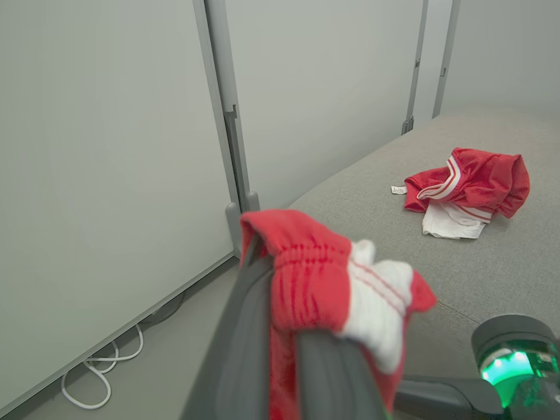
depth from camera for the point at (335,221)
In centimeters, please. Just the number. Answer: 51.5
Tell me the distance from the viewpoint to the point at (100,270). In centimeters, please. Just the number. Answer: 60.8
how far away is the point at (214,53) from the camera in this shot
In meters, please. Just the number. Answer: 0.634
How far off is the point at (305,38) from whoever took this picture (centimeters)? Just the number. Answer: 78.1
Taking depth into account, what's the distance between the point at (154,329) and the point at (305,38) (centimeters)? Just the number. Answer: 90.3
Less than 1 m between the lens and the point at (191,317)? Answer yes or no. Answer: Yes.
